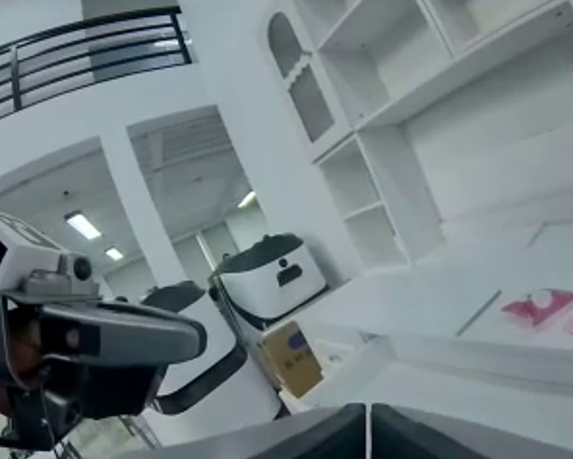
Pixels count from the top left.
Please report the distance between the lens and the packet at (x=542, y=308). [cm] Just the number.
31.0
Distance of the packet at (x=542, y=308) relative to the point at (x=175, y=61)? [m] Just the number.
3.374
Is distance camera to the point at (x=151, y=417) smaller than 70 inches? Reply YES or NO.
YES.
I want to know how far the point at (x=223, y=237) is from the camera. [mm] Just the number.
6350
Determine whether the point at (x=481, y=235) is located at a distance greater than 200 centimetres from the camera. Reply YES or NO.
NO.
